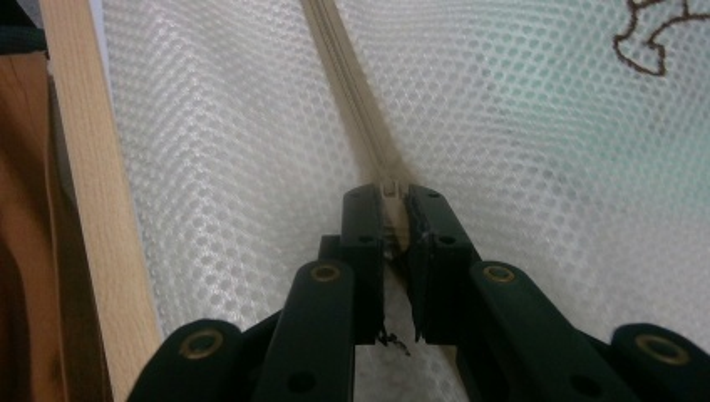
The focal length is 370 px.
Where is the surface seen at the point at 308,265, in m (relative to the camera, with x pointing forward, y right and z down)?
(0.074, -0.009, 0.013)

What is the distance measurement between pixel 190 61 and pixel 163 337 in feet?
0.31

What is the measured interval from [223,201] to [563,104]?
0.12 m

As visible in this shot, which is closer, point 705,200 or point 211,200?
point 211,200

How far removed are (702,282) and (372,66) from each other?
0.432ft

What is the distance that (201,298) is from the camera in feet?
0.31

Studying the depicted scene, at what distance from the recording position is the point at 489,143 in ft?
0.42

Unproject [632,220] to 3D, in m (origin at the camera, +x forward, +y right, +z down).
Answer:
(0.124, 0.095, 0.007)

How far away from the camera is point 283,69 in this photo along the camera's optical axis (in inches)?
4.74

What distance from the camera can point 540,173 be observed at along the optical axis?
0.12m

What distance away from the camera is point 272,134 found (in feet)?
0.36

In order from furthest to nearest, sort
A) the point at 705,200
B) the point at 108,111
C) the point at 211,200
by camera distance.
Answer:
1. the point at 108,111
2. the point at 705,200
3. the point at 211,200

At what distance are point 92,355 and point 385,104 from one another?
16.0 cm

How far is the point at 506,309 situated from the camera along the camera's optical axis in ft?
0.20

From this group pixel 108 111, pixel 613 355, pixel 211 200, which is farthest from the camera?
pixel 108 111

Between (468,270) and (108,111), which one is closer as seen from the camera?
(468,270)

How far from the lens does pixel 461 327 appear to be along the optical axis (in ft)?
0.24

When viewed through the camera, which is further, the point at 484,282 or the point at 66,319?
the point at 66,319

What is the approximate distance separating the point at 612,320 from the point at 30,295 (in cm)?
21.2

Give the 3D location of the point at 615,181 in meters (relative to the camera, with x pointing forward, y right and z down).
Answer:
(0.125, 0.090, -0.007)

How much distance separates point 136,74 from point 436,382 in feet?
0.45

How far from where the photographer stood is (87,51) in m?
0.15

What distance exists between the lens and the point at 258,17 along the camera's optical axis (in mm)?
133
